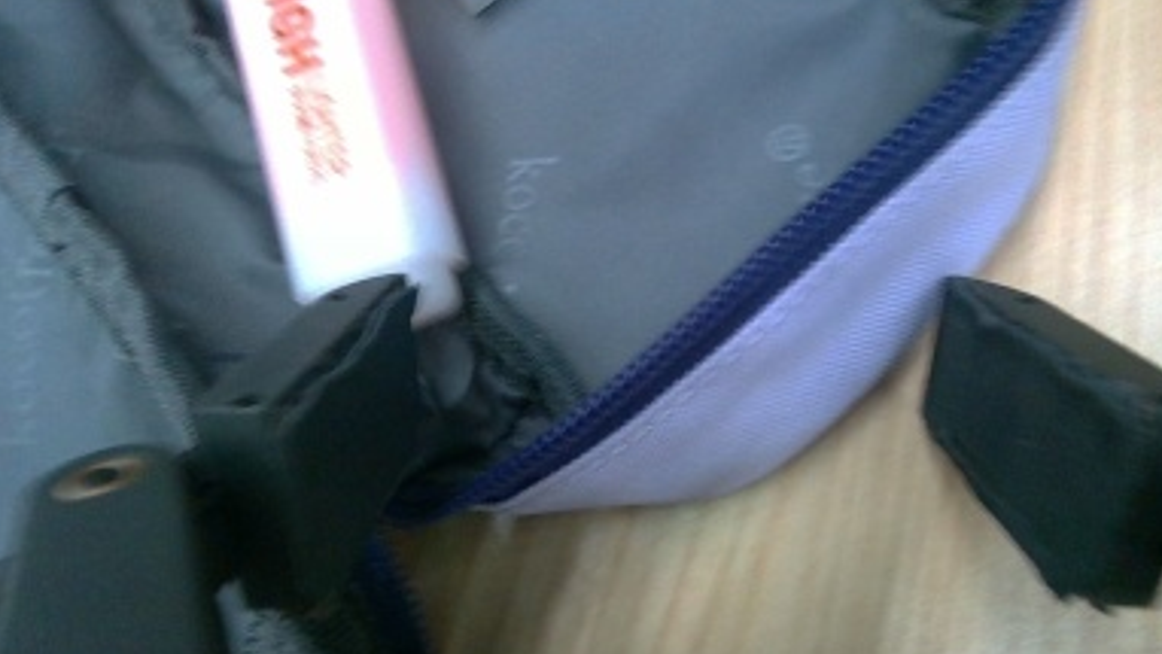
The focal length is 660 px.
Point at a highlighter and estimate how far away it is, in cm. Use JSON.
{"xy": [366, 220], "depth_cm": 9.8}
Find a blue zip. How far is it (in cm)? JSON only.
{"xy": [929, 129], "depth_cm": 8.4}
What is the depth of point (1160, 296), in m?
0.100
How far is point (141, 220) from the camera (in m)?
0.108
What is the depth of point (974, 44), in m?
0.100
